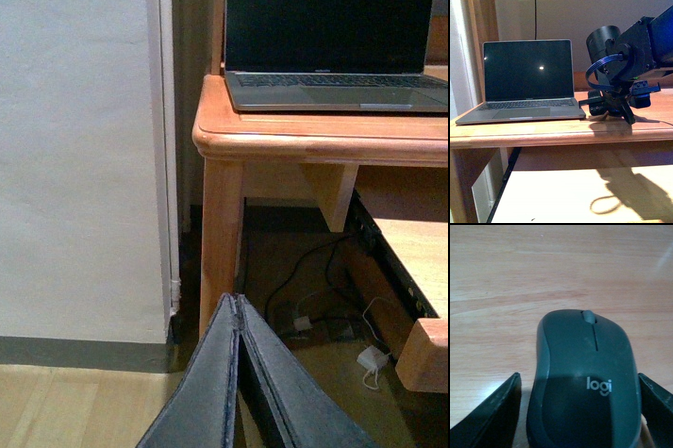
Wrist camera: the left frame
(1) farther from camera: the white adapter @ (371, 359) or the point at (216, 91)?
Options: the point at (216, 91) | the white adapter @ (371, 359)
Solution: the white adapter @ (371, 359)
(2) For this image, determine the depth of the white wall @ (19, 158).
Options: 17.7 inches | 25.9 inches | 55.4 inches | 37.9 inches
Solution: 25.9 inches
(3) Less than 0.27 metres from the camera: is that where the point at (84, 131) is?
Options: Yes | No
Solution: No
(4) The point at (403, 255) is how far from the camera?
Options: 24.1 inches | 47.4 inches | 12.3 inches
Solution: 12.3 inches
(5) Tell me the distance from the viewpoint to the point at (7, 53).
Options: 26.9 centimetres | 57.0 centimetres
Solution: 57.0 centimetres
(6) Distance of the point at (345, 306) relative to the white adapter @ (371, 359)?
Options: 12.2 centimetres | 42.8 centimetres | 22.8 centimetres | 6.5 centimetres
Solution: 22.8 centimetres
